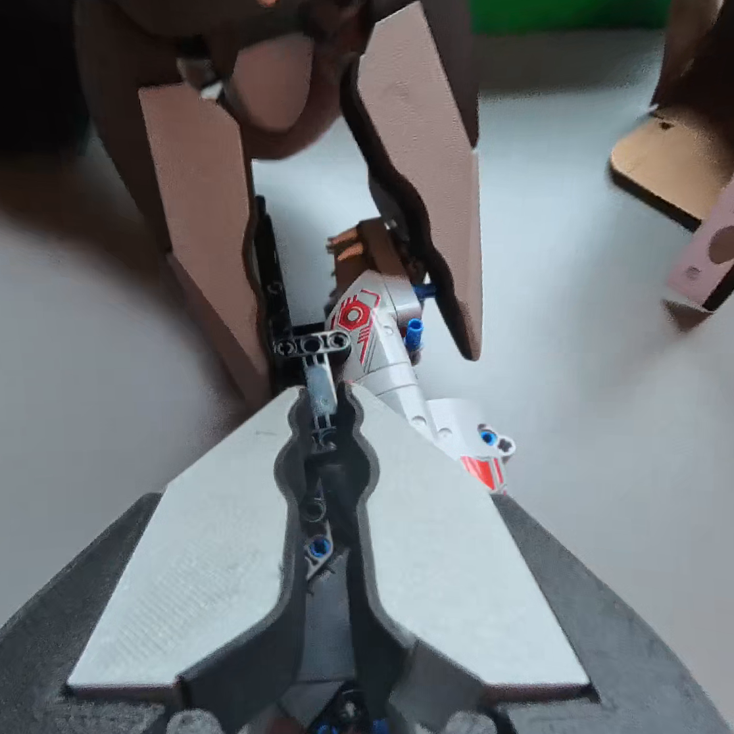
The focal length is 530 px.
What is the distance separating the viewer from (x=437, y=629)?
0.067 meters

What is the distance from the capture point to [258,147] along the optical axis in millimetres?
205

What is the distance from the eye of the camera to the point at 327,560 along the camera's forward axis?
0.435 feet

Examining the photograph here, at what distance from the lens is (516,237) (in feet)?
0.880

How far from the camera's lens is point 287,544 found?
0.080 meters

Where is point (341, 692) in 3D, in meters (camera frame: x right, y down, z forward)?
(-0.006, 0.082, 0.121)

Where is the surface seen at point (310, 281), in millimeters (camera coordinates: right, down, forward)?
(-27, -37, 253)

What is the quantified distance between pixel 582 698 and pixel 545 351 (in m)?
0.184

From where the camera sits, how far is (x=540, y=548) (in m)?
0.083

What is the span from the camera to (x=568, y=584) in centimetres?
7.6

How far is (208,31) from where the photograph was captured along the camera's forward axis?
0.148 meters

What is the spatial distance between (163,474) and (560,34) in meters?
0.345

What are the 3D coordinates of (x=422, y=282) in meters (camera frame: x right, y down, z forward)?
(0.018, -0.026, 0.188)

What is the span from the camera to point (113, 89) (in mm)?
147
